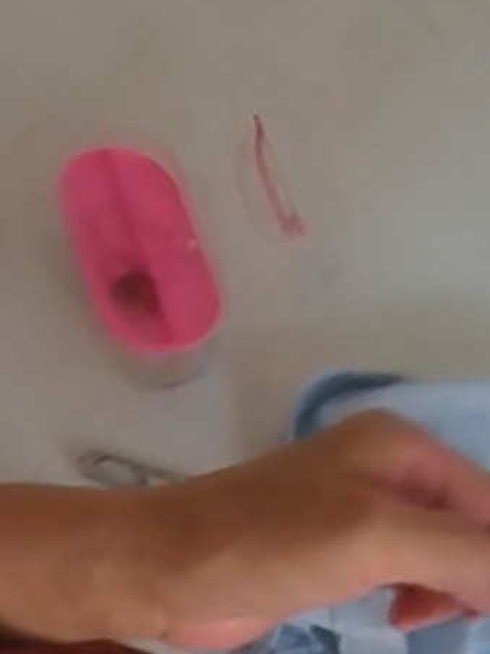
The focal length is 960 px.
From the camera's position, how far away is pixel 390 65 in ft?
2.382

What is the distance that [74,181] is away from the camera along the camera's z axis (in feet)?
1.827

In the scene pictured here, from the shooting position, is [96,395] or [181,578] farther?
[96,395]

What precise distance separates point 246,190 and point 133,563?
1.122 feet

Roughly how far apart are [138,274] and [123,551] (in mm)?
302

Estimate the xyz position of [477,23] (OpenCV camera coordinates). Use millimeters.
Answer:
(168, -217, 731)

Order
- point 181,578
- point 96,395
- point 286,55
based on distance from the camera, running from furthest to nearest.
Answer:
point 286,55
point 96,395
point 181,578

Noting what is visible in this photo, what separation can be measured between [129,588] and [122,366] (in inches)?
12.36

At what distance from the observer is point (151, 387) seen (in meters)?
0.559

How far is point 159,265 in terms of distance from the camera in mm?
544

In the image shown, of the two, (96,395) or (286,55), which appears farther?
(286,55)

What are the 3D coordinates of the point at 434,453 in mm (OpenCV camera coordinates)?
(53, 36, 268)

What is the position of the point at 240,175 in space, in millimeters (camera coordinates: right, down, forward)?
(-3, -84, 558)

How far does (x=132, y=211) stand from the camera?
0.558 metres

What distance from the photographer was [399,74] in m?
0.724

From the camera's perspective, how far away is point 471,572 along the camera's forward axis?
0.246 m

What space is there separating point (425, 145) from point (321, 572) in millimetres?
510

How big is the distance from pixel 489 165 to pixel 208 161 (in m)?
0.235

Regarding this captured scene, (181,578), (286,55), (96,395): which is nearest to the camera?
(181,578)

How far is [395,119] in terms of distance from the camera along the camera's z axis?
710 mm

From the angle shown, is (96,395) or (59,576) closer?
(59,576)

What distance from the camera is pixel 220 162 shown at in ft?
1.834

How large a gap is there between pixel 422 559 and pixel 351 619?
257 millimetres
